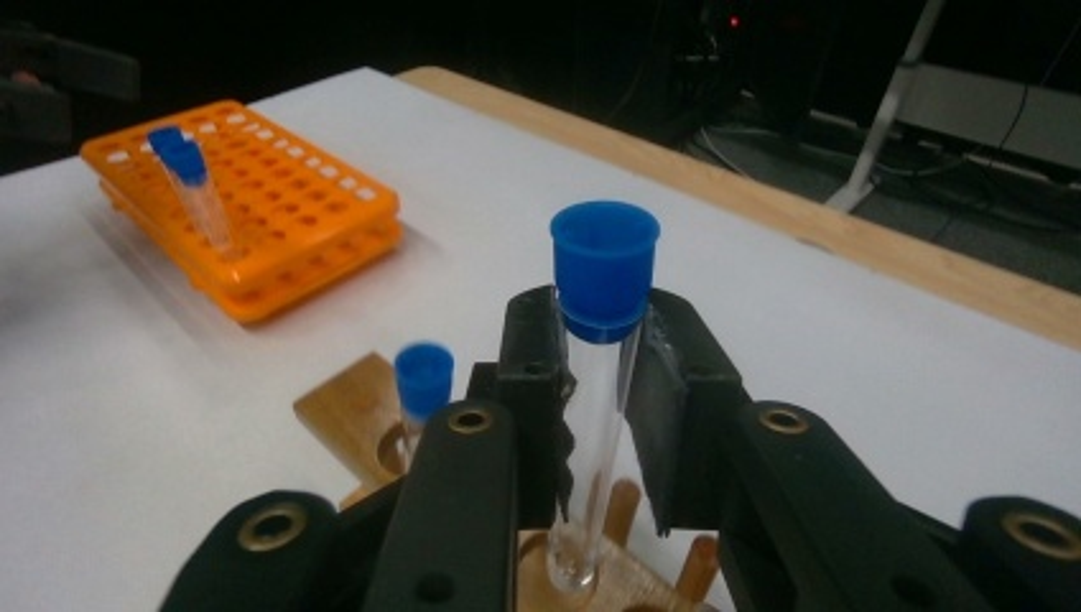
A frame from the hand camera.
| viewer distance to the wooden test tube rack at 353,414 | 0.19 m |
